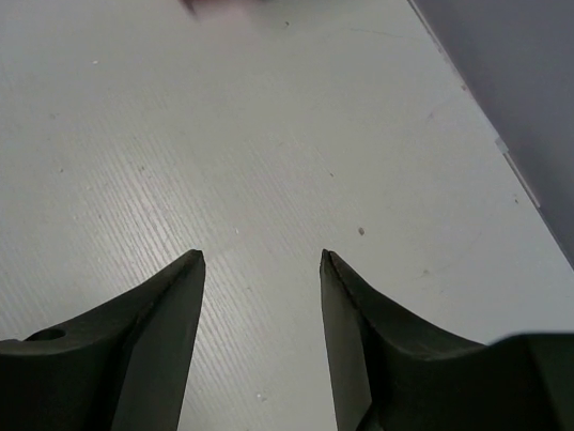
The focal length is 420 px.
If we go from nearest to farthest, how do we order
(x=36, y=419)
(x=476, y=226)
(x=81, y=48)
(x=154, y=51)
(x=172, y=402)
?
(x=36, y=419) < (x=172, y=402) < (x=81, y=48) < (x=154, y=51) < (x=476, y=226)

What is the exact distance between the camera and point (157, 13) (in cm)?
34.4

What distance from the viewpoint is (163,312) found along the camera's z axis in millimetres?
98

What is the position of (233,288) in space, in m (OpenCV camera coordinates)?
(-0.039, 0.053, 0.308)

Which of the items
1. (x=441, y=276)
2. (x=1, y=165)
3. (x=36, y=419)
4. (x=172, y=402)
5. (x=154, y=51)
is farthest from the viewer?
(x=441, y=276)

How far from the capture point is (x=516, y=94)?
45.1 centimetres

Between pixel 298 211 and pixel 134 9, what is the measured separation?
21.3cm

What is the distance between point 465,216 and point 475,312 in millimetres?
94

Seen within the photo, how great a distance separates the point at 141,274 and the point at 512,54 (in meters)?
0.422

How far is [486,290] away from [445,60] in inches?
10.11

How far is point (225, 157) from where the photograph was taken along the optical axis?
33.4 cm

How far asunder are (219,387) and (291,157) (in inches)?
7.43

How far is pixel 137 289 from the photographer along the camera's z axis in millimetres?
105

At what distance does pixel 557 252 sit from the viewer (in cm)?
46.0

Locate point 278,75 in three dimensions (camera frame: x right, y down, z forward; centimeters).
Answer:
(-0.8, -12.6, 37.6)

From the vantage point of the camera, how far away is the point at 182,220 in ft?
1.005

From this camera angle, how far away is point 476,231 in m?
0.420

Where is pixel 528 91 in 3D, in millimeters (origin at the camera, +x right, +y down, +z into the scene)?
(254, -130, 441)

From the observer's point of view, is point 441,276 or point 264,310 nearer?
point 264,310

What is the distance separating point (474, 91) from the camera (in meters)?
0.482

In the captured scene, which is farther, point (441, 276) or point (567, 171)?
point (567, 171)

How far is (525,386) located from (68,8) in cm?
38.0
